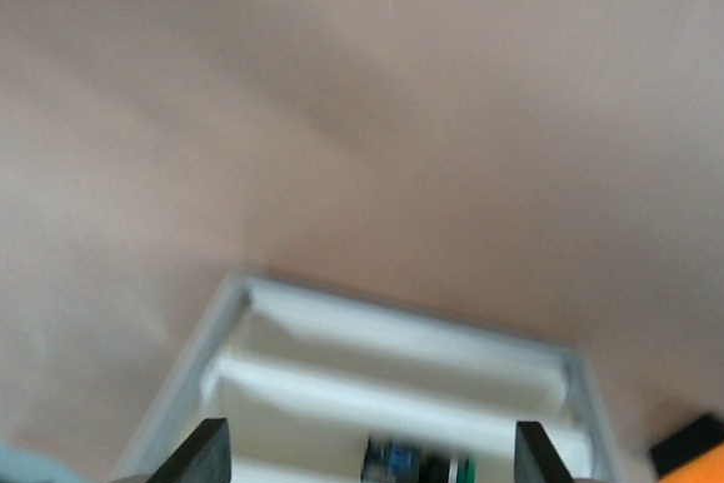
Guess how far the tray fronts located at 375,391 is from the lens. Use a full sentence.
Looking through the camera, the tray fronts located at 375,391 are about 12.6 inches away.
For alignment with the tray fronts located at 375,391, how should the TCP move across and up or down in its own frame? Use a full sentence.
To center the tray fronts located at 375,391 on the tool axis, the gripper moves 0.3 inches left and 1.4 inches down.
